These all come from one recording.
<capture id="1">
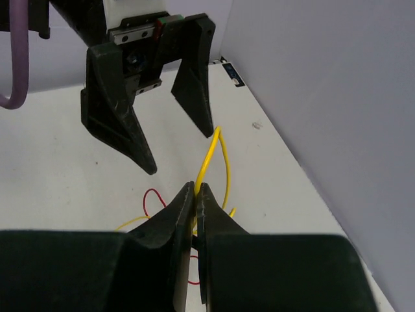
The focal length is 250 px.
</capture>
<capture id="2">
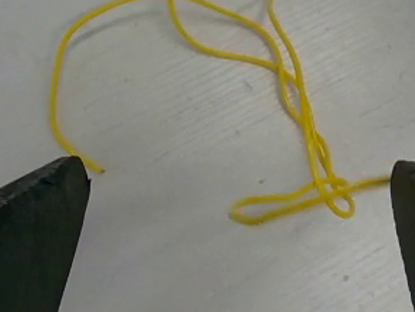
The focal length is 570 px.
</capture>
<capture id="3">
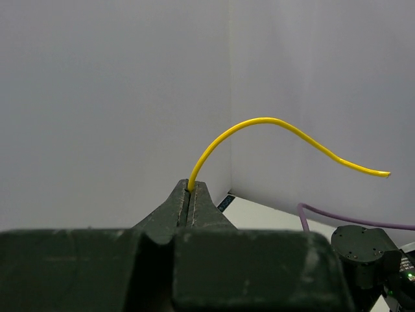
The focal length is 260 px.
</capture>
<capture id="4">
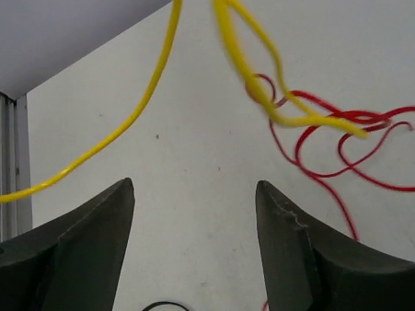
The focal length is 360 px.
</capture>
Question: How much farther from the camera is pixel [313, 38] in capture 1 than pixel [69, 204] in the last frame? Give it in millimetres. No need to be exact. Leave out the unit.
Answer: 75

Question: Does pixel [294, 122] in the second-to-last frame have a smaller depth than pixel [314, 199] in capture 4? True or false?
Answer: false

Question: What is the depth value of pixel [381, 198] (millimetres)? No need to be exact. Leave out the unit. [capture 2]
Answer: 306

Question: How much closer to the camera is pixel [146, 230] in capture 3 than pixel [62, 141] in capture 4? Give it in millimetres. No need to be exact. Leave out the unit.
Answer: 469

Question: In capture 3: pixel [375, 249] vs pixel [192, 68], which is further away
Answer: pixel [192, 68]

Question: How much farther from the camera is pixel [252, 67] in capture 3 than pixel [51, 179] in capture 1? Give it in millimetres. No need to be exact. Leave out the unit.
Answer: 253

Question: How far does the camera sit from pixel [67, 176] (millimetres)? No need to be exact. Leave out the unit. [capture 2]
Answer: 144

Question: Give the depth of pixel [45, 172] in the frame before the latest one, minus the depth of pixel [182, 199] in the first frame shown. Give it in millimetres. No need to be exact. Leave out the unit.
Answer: 312

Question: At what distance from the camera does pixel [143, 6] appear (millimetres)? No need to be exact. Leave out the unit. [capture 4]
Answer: 649

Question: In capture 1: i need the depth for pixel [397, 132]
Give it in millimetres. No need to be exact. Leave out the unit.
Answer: 457

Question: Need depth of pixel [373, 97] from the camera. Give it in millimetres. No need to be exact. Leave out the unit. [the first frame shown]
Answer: 478

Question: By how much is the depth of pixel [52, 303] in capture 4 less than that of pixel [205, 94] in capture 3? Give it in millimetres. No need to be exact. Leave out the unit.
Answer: 694

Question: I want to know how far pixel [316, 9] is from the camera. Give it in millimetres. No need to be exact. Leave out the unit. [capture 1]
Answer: 527

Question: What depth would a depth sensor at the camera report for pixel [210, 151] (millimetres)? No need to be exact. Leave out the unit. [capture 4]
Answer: 431

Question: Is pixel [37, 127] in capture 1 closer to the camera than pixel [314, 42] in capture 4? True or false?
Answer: false

